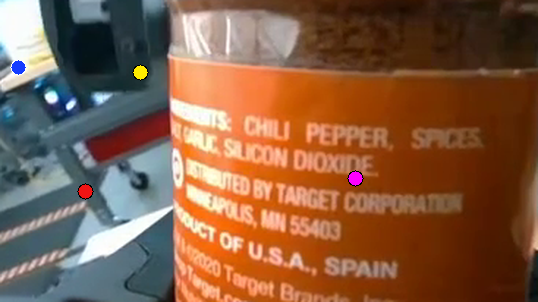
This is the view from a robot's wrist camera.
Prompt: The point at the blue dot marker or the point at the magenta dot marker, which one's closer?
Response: the point at the magenta dot marker

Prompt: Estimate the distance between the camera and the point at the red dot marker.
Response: around 2.41 m

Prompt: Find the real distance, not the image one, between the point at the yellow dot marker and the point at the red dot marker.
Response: around 2.42 m

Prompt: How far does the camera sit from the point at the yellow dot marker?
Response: around 0.17 m

